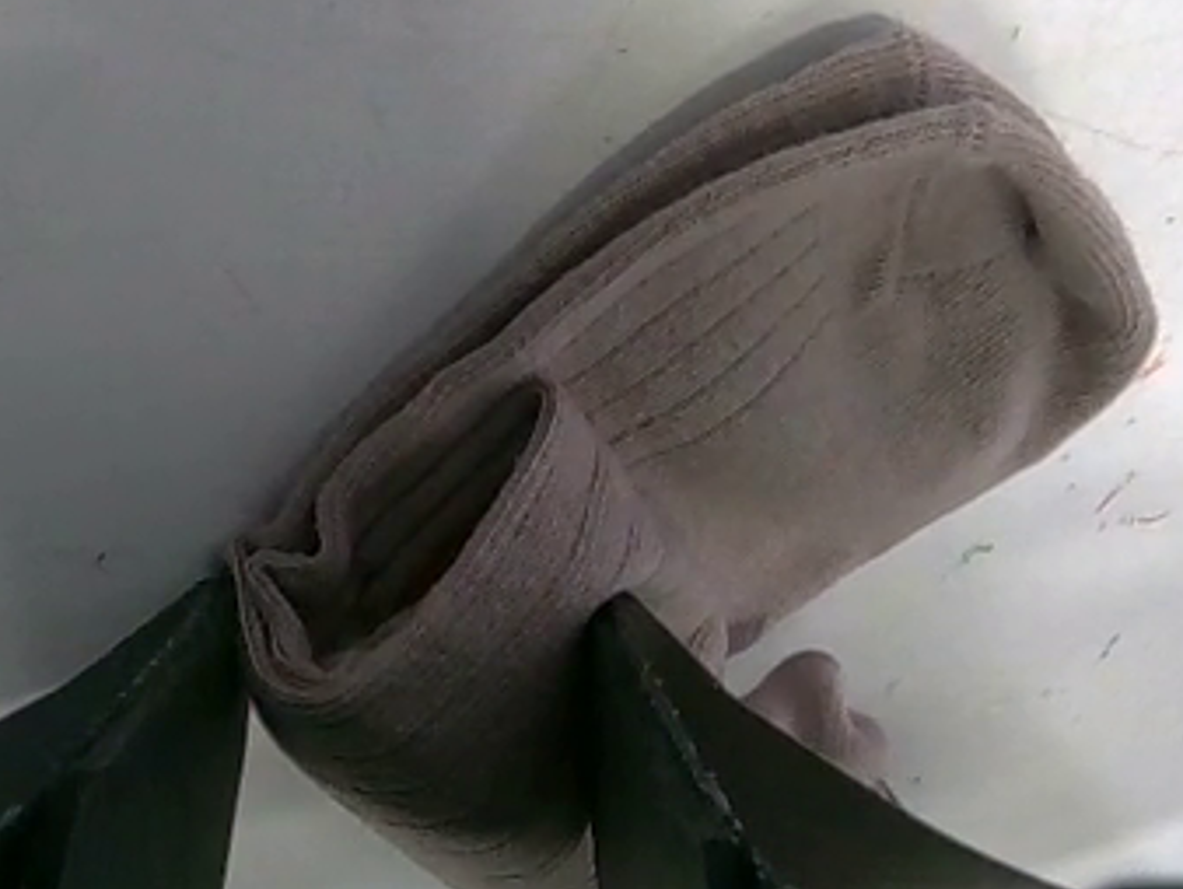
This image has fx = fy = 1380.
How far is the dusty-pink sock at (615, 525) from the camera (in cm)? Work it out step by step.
Actual span ≈ 10.4 cm
Endpoints: (350, 811), (1014, 95)
Span in the image = √((1014 − 350)² + (811 − 95)²) = 976 px
Distance from the camera = focal length × actual span / span in the image = 1380 × 10.4 / 976 = 14.7 cm
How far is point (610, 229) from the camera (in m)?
0.141
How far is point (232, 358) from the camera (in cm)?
13.2
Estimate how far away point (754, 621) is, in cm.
18.4
